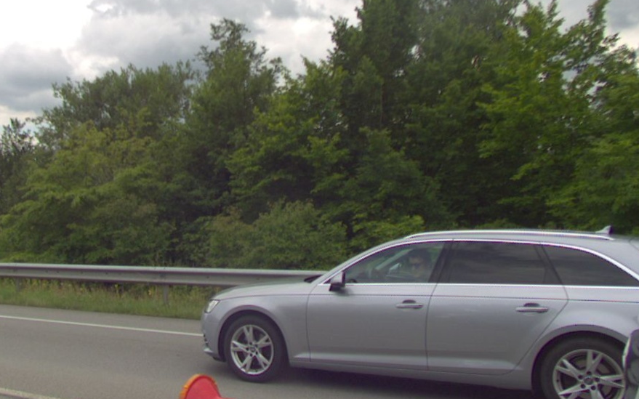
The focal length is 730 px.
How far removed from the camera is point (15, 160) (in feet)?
245

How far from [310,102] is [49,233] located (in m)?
8.58

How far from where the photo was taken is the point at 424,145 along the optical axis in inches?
811

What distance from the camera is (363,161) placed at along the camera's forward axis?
19.8 meters

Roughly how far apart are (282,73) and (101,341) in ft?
44.0

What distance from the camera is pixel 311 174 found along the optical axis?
61.2 feet

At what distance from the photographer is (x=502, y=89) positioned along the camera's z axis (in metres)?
20.3

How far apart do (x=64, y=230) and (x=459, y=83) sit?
42.3 feet

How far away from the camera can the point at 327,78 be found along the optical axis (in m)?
17.9

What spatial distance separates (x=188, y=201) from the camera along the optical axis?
20.5m

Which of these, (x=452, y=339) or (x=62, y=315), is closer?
(x=452, y=339)

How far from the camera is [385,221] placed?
57.4 feet

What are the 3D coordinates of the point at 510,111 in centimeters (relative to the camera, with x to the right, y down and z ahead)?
(372, -170, 1581)

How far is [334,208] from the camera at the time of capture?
59.9 feet

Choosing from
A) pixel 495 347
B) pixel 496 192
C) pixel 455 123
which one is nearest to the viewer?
pixel 495 347

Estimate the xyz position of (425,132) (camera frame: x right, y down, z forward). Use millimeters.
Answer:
(2419, -1528, 18195)

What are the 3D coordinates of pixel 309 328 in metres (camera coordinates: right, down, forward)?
(-0.10, 1.15, 6.73)

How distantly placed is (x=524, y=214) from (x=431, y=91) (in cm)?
366

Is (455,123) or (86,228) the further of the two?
(86,228)

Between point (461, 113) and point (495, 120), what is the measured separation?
1.65 meters

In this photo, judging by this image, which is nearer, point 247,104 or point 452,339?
point 452,339

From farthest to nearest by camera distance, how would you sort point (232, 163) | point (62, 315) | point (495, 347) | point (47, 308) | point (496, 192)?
1. point (232, 163)
2. point (496, 192)
3. point (47, 308)
4. point (62, 315)
5. point (495, 347)

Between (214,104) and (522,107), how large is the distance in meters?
8.31
